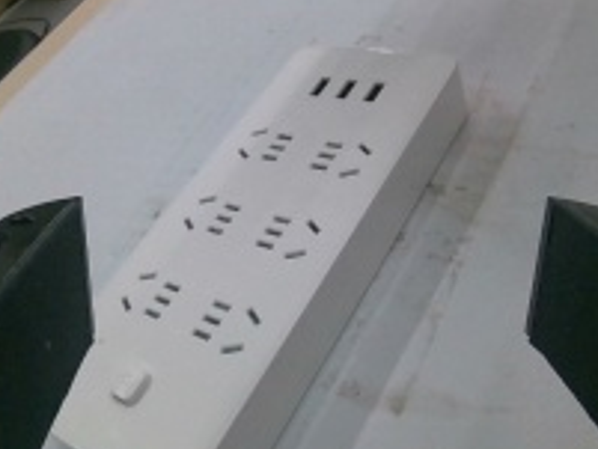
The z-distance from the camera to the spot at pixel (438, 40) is 34.8 centimeters.
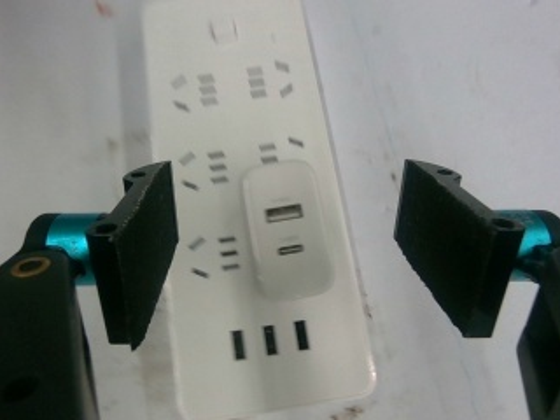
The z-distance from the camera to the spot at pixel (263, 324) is 16.8 centimeters.
